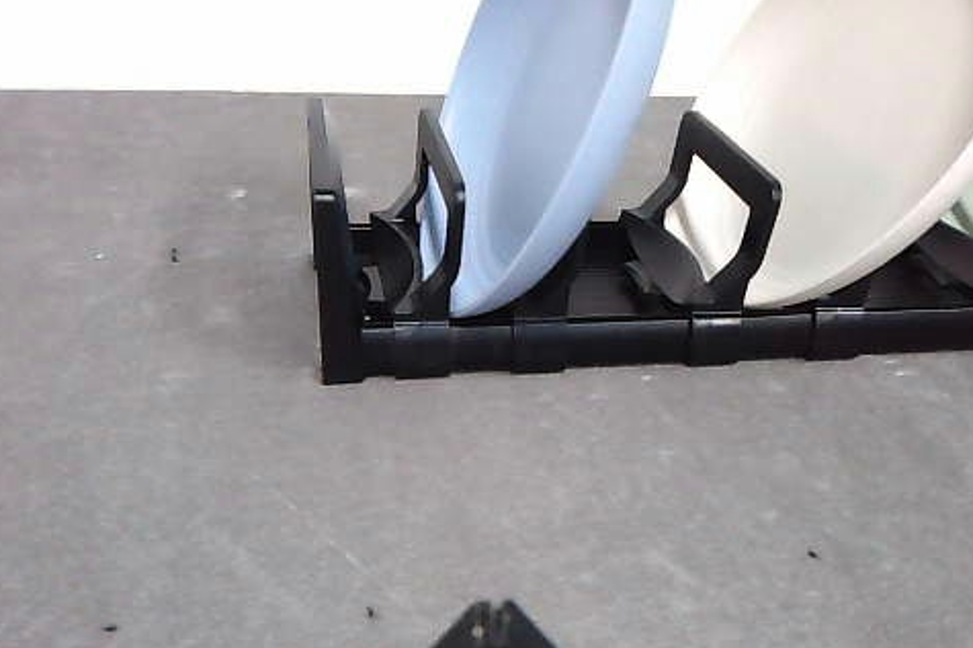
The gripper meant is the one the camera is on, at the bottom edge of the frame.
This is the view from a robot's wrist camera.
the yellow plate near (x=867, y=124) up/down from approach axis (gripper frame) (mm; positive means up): 60
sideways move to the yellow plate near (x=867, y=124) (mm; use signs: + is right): 167
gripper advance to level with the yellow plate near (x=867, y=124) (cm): 32.5
